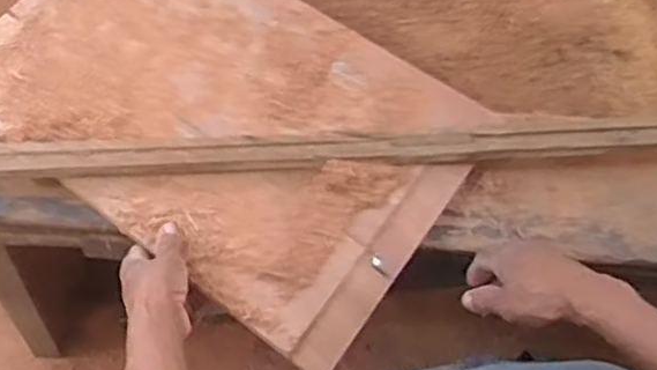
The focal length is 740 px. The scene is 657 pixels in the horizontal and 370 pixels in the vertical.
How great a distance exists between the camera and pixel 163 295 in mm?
679

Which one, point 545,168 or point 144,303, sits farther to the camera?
point 545,168

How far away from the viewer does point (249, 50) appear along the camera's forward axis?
2.926 feet

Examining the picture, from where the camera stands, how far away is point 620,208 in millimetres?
882

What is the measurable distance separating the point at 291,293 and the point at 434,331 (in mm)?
678

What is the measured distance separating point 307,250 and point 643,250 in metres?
0.371

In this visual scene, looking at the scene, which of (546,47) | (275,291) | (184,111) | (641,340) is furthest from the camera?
(546,47)

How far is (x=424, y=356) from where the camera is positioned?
4.593ft

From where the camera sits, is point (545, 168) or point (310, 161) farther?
point (545, 168)

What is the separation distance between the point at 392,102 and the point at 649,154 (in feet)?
0.978

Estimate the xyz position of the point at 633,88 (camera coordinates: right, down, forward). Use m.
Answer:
(0.435, -0.143, 1.129)

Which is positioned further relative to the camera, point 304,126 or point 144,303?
point 304,126

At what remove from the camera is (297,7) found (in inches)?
36.32

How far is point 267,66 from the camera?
0.880 m

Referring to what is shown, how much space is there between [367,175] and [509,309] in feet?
0.659

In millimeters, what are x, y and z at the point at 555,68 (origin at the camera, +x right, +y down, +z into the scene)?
(333, -175, 1142)

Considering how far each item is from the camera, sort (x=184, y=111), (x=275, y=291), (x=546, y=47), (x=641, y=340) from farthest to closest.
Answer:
(x=546, y=47) > (x=184, y=111) > (x=275, y=291) > (x=641, y=340)

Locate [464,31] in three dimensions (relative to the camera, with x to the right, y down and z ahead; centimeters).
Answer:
(20.1, -23.3, 113.7)

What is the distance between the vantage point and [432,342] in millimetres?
1390

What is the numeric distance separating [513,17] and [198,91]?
1.716 feet

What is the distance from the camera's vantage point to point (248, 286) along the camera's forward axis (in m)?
0.760

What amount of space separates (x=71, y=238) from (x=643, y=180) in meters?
0.665

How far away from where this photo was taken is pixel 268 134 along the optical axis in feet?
2.758
